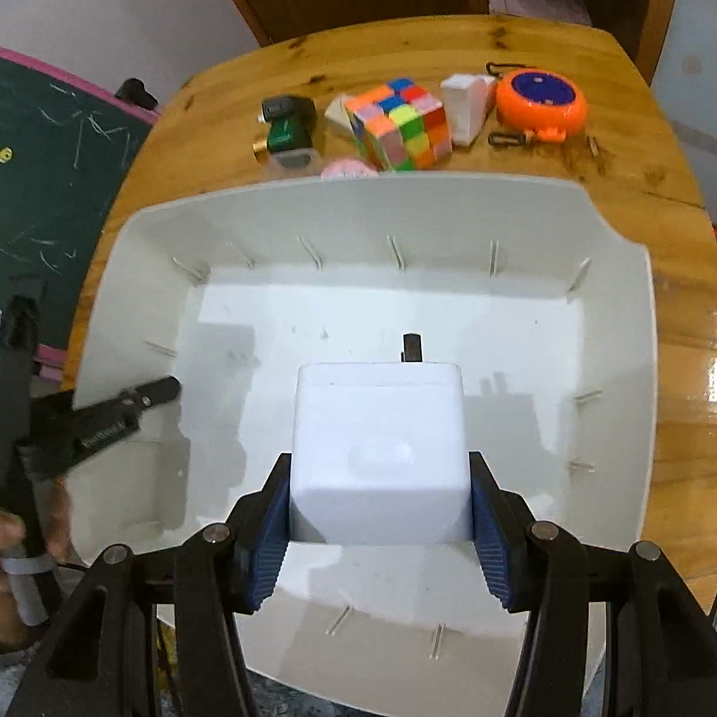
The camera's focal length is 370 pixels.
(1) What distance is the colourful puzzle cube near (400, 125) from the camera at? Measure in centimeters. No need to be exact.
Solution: 20 cm
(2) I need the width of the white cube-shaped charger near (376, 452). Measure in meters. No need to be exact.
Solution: 0.05 m
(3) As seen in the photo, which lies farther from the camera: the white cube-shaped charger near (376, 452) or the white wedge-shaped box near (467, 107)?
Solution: the white wedge-shaped box
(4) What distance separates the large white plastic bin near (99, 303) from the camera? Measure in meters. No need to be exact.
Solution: 0.19 m
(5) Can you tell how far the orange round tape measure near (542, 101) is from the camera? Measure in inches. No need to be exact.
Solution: 8 in
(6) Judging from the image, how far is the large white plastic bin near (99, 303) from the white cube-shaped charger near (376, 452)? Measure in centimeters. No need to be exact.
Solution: 23 cm
